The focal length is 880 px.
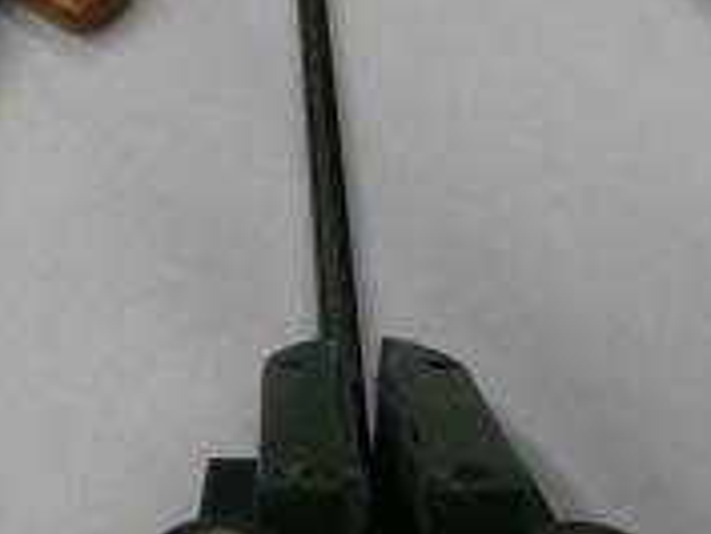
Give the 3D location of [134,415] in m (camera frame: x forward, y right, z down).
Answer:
(0.111, -0.029, 0.019)

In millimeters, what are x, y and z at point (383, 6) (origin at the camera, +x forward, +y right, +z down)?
(149, 4, -43)

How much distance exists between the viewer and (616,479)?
0.359 feet

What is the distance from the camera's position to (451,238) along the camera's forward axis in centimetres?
12.6

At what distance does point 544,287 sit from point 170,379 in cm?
5.2

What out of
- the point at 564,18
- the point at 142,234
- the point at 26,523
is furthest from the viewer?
the point at 564,18

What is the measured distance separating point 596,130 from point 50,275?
0.274 ft

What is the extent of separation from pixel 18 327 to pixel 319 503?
0.211ft

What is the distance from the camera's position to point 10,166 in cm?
13.1

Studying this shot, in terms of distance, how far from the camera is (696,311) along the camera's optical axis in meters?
0.122

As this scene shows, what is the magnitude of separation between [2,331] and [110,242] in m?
0.020

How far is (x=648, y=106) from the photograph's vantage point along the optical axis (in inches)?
5.53

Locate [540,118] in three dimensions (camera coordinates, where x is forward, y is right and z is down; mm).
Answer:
(138, 27, -22)

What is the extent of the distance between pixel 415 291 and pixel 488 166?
0.024 m

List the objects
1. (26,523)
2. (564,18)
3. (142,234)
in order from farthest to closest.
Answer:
1. (564,18)
2. (142,234)
3. (26,523)

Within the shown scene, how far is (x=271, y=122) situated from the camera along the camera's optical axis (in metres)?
0.136

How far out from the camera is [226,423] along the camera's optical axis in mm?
111

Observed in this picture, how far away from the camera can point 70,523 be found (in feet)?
0.339

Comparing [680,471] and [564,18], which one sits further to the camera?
[564,18]

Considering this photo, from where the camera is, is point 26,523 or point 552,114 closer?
point 26,523

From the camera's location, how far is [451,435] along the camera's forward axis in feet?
0.257

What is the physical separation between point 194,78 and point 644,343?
0.078 metres
